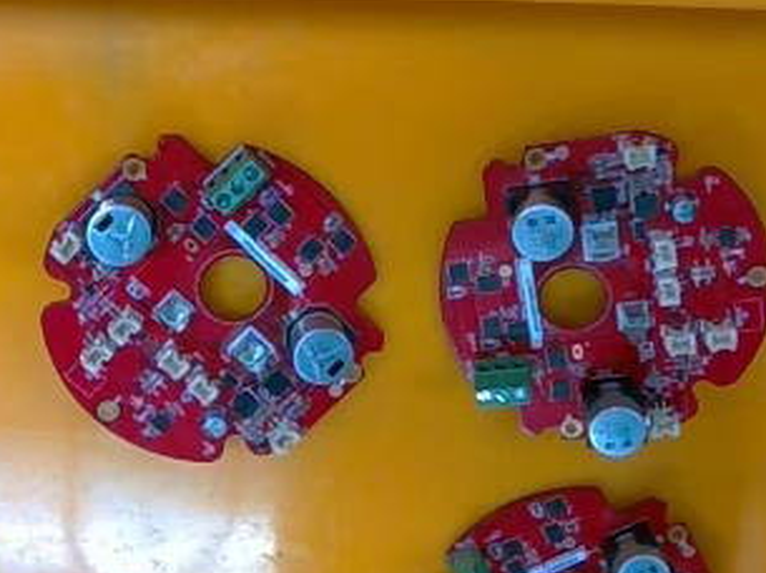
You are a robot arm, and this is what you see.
Prompt: Planning a pinch grasp on the circuit board at 134,330: how wide is it?
Response: 91mm

Prompt: how far away is the circuit board at 134,330 from the camera in this shot
Response: 273mm

